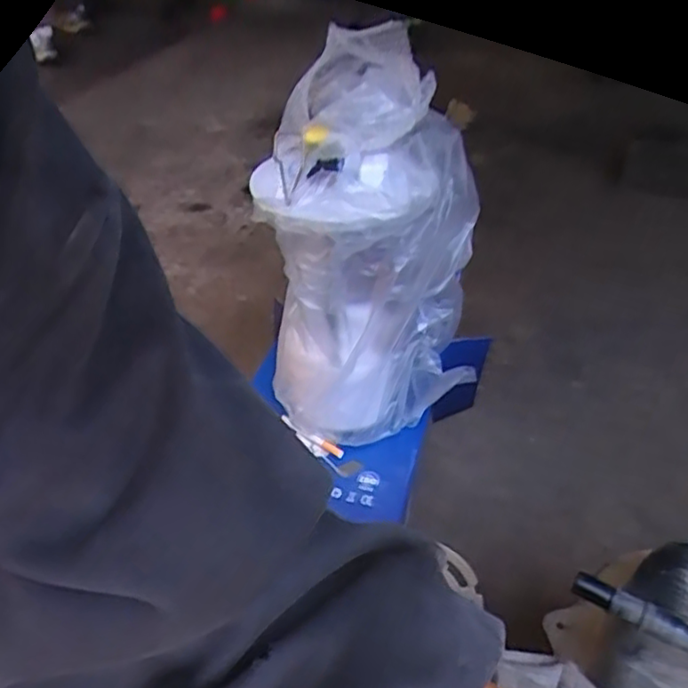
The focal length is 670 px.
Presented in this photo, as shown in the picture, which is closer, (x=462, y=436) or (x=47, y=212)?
(x=47, y=212)

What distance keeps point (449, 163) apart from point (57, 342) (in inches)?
16.77

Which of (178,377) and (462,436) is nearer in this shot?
(178,377)

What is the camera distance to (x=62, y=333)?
0.20m

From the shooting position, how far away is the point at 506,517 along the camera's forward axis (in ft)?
3.04

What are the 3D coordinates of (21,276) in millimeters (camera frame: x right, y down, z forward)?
(-93, -19, 194)

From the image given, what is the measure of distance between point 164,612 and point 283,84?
1.54 meters

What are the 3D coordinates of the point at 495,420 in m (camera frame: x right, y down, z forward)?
(0.232, 0.116, 1.022)

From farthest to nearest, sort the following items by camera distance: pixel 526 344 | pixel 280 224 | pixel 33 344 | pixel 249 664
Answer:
pixel 526 344
pixel 280 224
pixel 249 664
pixel 33 344

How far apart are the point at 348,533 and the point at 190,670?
0.07 m

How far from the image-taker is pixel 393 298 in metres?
0.62

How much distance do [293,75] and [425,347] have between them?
1.09 m

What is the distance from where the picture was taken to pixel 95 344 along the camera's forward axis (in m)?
0.20

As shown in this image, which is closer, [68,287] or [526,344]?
[68,287]

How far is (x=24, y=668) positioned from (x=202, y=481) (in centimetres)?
9.8

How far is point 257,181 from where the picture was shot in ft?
1.85

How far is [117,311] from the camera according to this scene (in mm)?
212

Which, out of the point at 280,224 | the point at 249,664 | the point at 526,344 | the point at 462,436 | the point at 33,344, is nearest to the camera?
the point at 33,344

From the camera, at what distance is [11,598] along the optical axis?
23.7 cm

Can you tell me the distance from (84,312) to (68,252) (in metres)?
0.02

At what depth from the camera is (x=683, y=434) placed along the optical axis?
988mm

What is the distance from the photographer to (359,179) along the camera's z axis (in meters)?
0.54

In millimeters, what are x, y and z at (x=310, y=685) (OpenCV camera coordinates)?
(-10, 103, 202)
